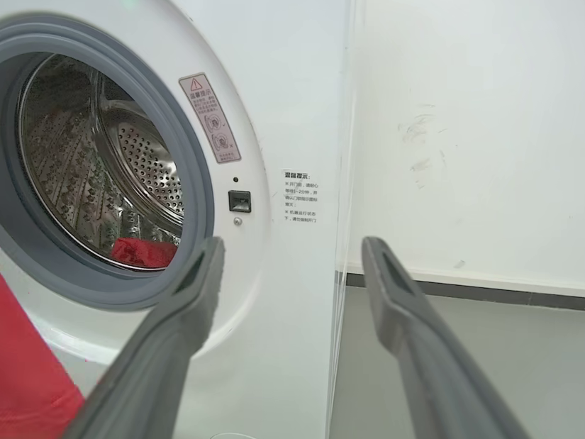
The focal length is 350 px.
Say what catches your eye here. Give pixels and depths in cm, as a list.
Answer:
- steel drum (70, 160): 62.8 cm

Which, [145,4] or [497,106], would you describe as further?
[497,106]

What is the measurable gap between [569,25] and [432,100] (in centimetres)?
28.0

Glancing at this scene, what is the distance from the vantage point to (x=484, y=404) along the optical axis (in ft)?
0.205

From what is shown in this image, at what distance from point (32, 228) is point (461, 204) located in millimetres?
882

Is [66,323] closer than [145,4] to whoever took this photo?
No

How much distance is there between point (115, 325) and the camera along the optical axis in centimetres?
47.4

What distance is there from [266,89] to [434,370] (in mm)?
261

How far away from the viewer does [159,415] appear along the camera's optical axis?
0.064m

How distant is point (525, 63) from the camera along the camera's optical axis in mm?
730

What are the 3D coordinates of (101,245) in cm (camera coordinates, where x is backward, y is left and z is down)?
(-59.5, 32.9, 4.3)

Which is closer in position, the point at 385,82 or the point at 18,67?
the point at 18,67

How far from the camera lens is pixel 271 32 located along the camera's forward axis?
0.269m

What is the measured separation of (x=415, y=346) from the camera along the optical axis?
0.078 m

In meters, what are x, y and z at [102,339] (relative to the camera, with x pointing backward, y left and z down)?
(-0.492, 0.273, 0.171)

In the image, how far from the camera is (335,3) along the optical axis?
0.830ft

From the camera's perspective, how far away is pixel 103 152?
72.3 centimetres

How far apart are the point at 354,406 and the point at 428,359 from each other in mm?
703
